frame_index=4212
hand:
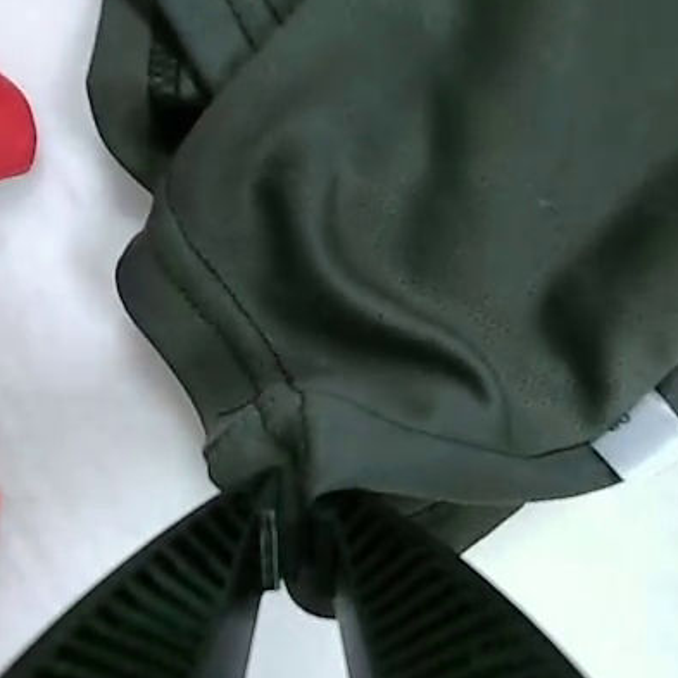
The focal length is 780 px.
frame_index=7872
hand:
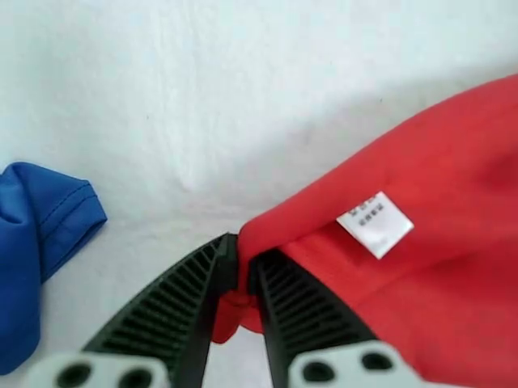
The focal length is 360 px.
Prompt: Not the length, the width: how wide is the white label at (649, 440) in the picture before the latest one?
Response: 17 millimeters

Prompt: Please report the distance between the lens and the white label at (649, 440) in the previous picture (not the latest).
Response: 164 millimeters

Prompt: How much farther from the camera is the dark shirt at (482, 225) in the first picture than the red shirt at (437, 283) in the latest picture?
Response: 20 millimeters

